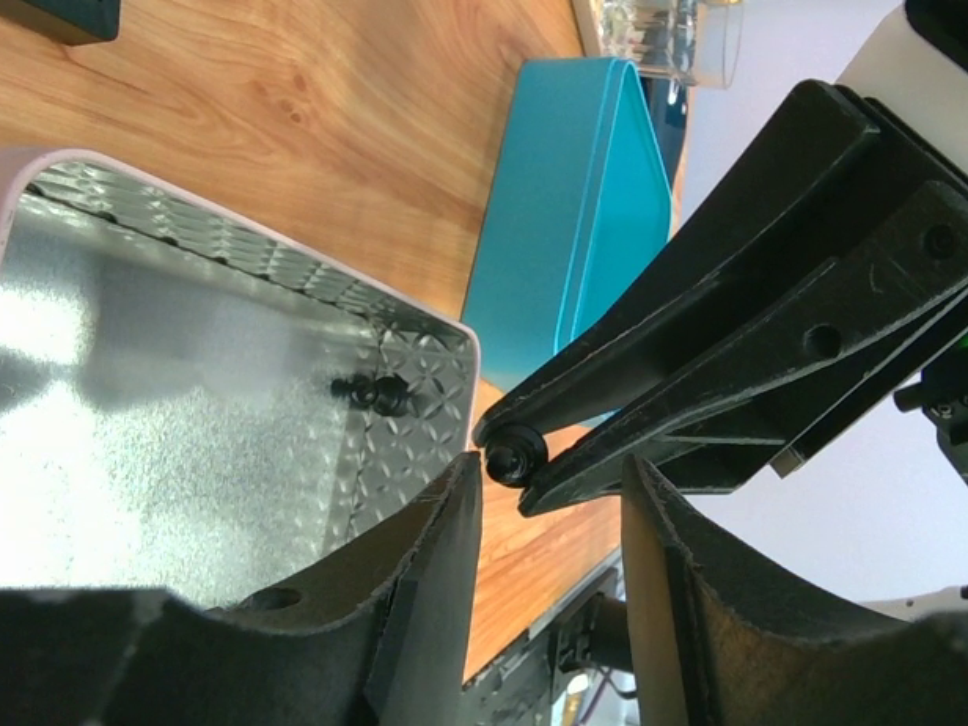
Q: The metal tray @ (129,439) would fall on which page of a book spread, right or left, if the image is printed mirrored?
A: right
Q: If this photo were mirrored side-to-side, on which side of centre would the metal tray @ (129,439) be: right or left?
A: right
